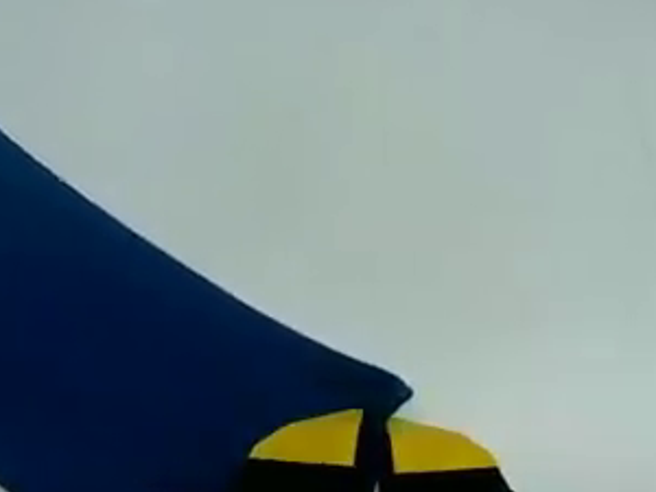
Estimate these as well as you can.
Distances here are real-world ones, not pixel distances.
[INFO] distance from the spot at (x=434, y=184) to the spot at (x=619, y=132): 12.4 centimeters
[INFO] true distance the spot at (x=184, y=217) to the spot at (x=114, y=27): 11.8 centimeters
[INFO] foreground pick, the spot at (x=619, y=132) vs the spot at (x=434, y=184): the spot at (x=434, y=184)
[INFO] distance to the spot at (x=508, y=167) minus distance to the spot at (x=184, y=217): 2.9 centimeters
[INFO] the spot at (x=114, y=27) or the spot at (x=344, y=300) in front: the spot at (x=344, y=300)
